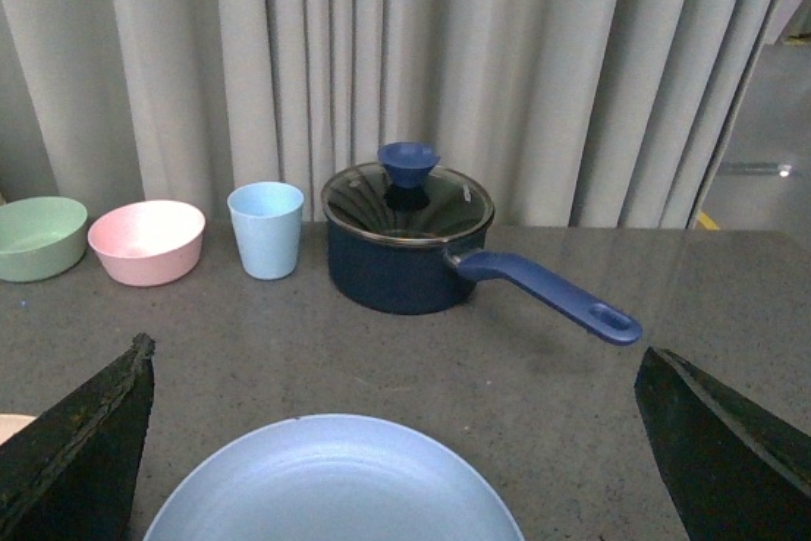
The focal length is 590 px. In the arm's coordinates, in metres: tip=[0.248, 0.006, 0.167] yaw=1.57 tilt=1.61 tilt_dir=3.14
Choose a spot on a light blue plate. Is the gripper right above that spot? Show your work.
Light blue plate: pixel (335, 497)
Spot straight below the gripper: below the picture
Error right in the picture ≈ -0.020 m
Error up in the picture ≈ 0.177 m
Picture right, in the arm's axes = (cos(yaw), sin(yaw)) = (cos(1.57), sin(1.57)) = (0.001, 1.000)
Picture up, in the arm's axes = (-sin(yaw), cos(yaw)) = (-1.000, 0.001)
Move = error right × picture right + error up × picture up = -0.020 × (0.001, 1.000) + 0.177 × (-1.000, 0.001) = (-0.177, -0.020) m
New position = tip + move = (0.248, 0.006) + (-0.177, -0.020) = (0.071, -0.014) m
Length of the move = √((-0.177)² + (-0.020)²) = 0.178 m
Lined up (within 0.02 m)? 0.178 ≥ 0.02, so no
